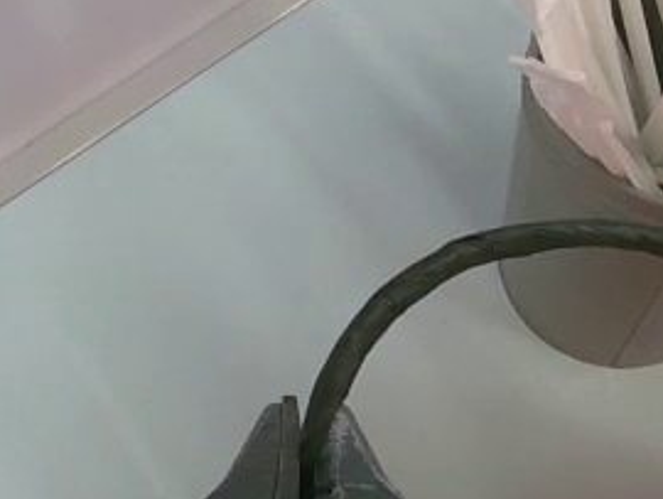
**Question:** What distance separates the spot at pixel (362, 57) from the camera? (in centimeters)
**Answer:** Maybe 49.4 centimeters.

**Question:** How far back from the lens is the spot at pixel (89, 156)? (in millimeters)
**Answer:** 488 millimeters, roughly.

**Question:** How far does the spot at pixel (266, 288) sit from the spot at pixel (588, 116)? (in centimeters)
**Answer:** About 22.9 centimeters apart.

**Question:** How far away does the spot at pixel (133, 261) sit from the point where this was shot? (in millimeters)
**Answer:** 461 millimeters or so.

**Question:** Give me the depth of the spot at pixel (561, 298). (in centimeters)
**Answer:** I'd estimate 38.2 centimeters.

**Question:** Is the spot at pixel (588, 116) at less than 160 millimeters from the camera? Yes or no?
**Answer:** No.

